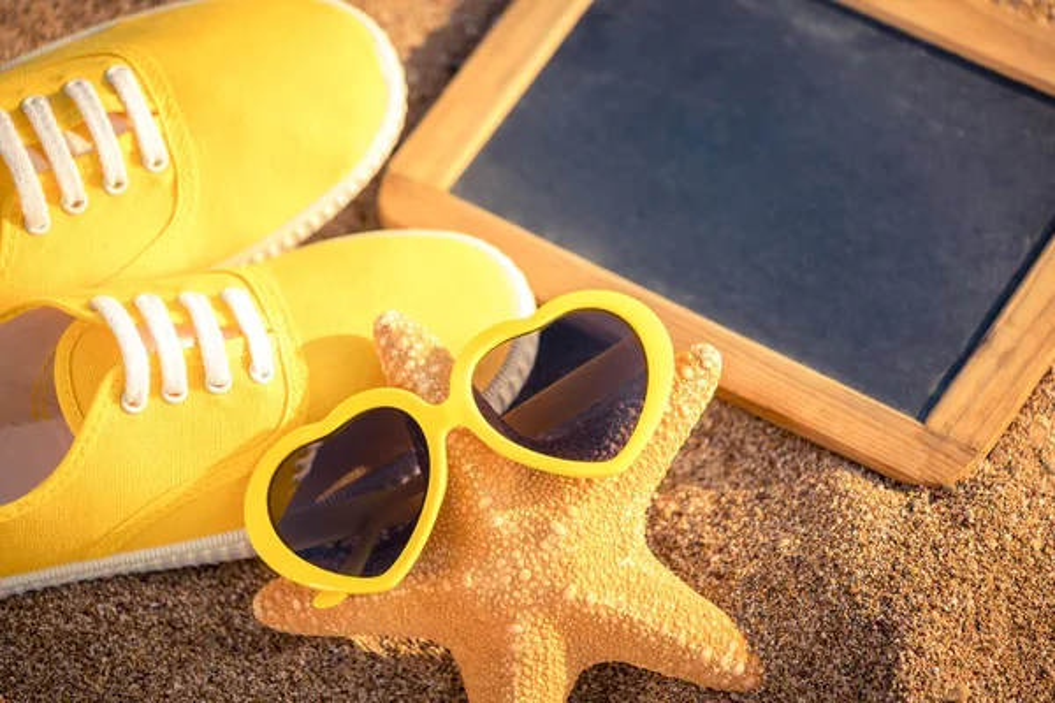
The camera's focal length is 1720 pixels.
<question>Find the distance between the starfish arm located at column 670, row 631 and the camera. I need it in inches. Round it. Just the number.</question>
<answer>20</answer>
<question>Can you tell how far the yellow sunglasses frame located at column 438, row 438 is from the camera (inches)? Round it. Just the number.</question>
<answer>20</answer>
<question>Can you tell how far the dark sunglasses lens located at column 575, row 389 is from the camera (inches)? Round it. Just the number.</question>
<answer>22</answer>
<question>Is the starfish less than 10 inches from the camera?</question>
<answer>No</answer>
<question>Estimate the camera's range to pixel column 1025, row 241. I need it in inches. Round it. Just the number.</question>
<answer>23</answer>
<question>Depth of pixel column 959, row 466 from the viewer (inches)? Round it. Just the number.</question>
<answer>22</answer>
